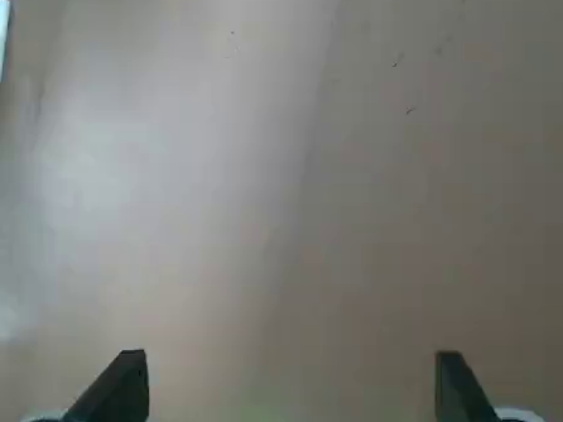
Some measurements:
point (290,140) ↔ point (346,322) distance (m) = 0.24
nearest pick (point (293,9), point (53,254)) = point (293,9)
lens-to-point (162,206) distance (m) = 0.62
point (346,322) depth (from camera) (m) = 0.62
